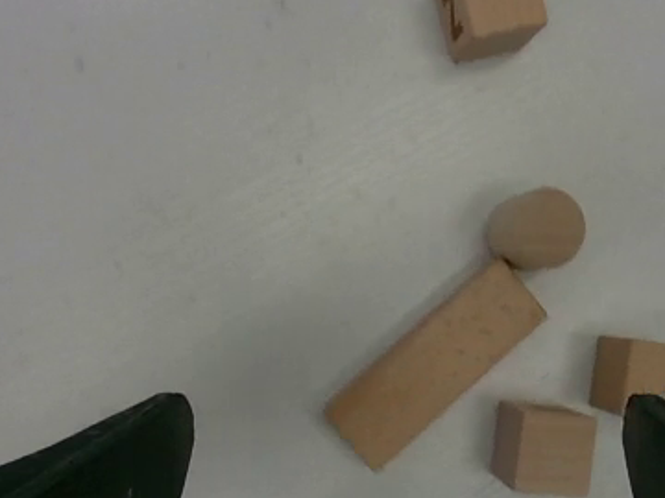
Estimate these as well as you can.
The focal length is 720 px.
**Which side of the white worktop at 115,118 would I tap, right or left as seen in the image, to move it closer to the long light-tan wooden bar at 435,362?**
Left

**Suppose the camera were aimed squarely at the short tan wooden cylinder at 534,225. Which way, left or right, should it pan to center the white worktop at 115,118?**
Left

